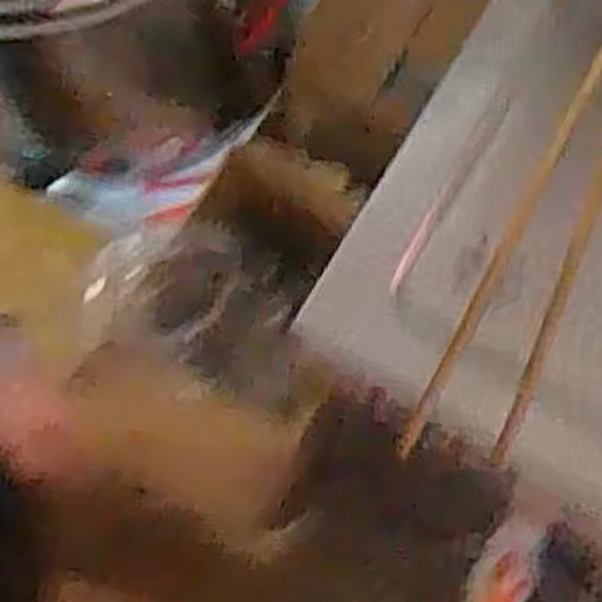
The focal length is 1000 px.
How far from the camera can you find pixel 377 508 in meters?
1.270

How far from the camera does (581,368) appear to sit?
23.24 inches

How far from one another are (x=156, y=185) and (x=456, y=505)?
0.546 metres

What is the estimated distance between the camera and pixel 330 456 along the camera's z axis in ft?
4.227

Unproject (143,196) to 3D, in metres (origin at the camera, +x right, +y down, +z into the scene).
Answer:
(-0.159, -0.107, 1.019)

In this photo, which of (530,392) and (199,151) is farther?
(199,151)

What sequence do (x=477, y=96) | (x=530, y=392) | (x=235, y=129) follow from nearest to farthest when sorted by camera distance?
1. (x=530, y=392)
2. (x=477, y=96)
3. (x=235, y=129)

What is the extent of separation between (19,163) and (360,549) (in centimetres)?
61.3

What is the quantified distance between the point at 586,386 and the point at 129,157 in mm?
561

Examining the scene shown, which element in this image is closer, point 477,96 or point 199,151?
point 477,96

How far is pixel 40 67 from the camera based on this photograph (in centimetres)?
94.0

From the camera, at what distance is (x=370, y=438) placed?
4.184 ft

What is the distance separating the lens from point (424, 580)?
4.033 ft

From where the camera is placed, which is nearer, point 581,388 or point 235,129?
point 581,388

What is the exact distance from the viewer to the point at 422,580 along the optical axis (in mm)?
1231

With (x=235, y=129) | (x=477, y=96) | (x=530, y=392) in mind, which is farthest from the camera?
(x=235, y=129)

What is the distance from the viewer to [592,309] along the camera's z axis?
602 millimetres

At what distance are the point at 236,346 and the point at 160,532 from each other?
1.343 ft

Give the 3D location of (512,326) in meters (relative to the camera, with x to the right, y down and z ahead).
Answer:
(0.126, 0.015, 0.599)

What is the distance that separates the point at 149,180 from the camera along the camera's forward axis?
1.006 meters

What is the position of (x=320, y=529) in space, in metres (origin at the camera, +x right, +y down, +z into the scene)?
(0.025, 0.273, 1.272)

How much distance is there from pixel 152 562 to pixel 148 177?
1.660 ft

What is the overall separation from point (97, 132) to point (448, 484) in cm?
61.3
